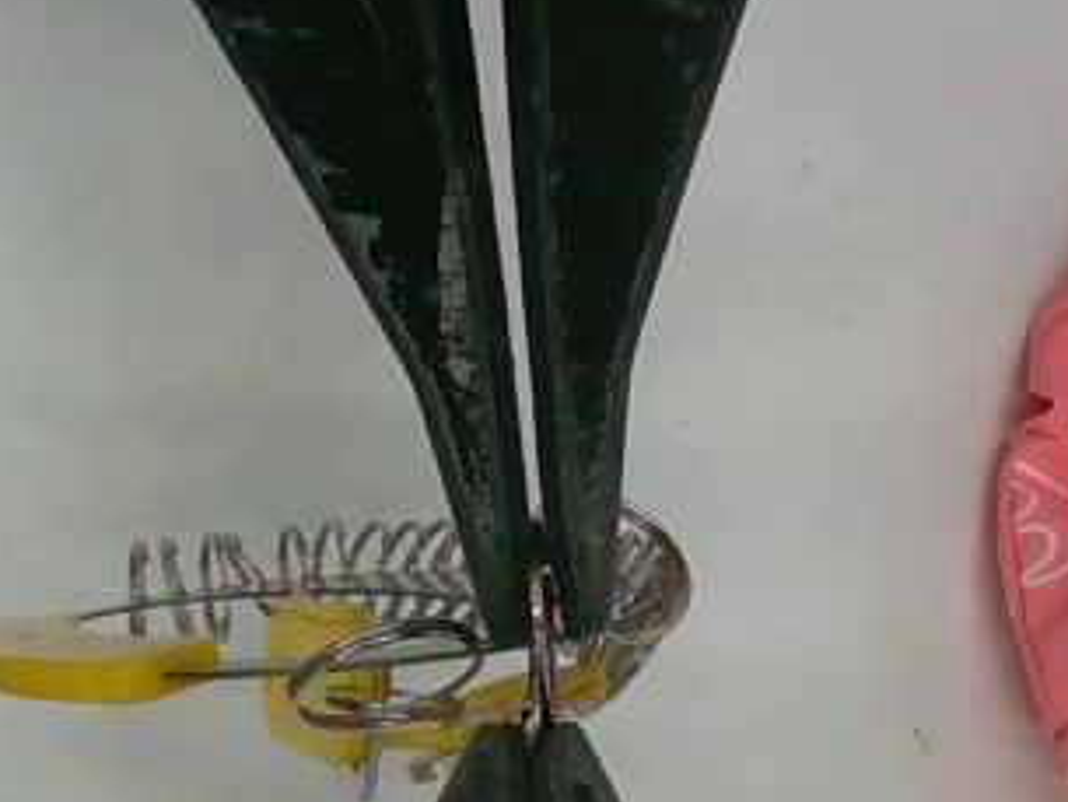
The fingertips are 0.181 meters off the table.
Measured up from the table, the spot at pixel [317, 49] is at 0.224 meters.
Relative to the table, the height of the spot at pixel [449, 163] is 0.220 meters.
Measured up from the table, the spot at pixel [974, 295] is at 0.000 meters.
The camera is 0.318 meters above the table.
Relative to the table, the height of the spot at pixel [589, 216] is 0.221 meters.
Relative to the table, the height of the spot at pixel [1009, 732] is 0.000 meters.
